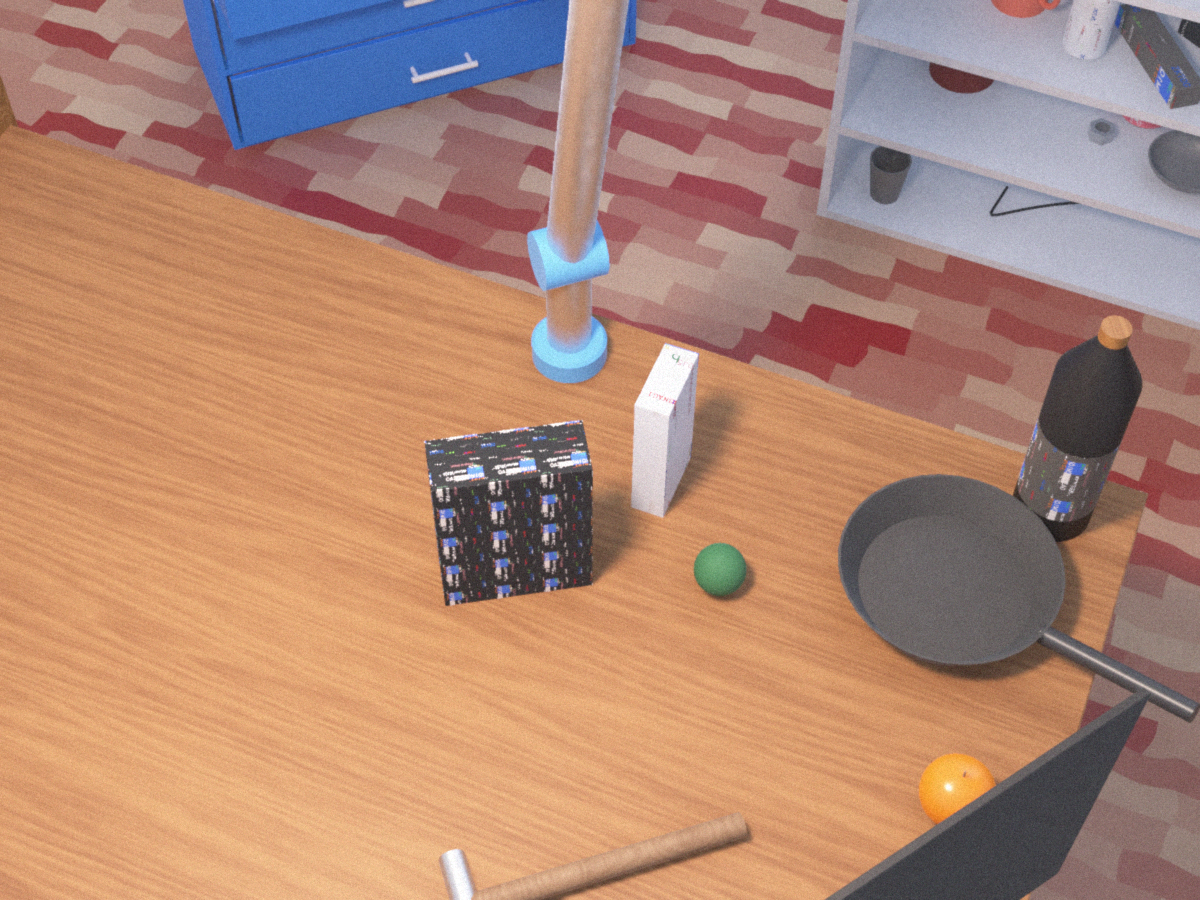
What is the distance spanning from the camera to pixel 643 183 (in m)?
3.15

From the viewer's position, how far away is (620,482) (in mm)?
2006

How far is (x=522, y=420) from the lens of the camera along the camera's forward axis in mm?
2058

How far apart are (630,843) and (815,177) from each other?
169.8 centimetres

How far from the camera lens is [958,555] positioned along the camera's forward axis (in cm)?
194.5

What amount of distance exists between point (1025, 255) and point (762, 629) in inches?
53.78

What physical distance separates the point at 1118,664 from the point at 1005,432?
1.06 m

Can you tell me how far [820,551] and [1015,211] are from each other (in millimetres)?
1336

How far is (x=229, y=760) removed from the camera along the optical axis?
1.80 meters

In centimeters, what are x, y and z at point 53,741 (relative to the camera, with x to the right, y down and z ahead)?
(-55.5, 29.6, 180.9)

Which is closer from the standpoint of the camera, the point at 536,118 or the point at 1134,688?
the point at 1134,688

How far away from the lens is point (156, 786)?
1780 millimetres

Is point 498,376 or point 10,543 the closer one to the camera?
point 10,543

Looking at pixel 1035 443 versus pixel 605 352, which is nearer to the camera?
pixel 1035 443

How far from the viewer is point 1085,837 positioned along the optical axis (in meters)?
2.41

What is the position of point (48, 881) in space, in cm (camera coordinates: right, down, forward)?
(-53.2, 41.6, 171.9)

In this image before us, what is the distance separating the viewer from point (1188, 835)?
2415mm

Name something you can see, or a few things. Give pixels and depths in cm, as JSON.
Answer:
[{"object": "pan", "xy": [967, 579], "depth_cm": 192.7}]
